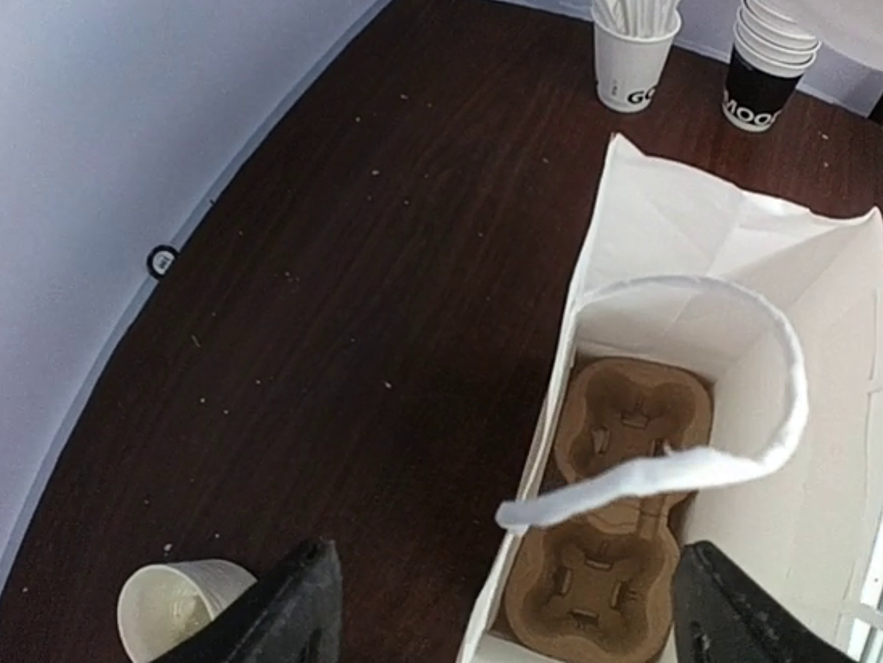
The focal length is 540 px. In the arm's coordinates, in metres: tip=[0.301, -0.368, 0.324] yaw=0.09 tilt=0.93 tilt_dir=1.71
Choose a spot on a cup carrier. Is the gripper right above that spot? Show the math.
Cup carrier: pixel (616, 527)
Going straight down, the gripper lands at: (534, 567)
Offset right in the picture ~ 0.054 m
Offset up in the picture ~ 0.025 m
Picture right, in the arm's axes = (cos(yaw), sin(yaw)) = (cos(0.09), sin(0.09)) = (0.996, 0.090)
Picture up, in the arm's axes = (-sin(yaw), cos(yaw)) = (-0.090, 0.996)
Move = offset right * picture right + offset up * picture up = 0.054 * (0.996, 0.090) + 0.025 * (-0.090, 0.996) = (0.052, 0.030) m
Goal = tip + move = (0.301, -0.368) + (0.052, 0.030) = (0.353, -0.338) m
Distance to move = sqrt(0.052**2 + 0.030**2) = 0.060 m
Lined up (within 0.02 m)? 0.060 >= 0.02, so no
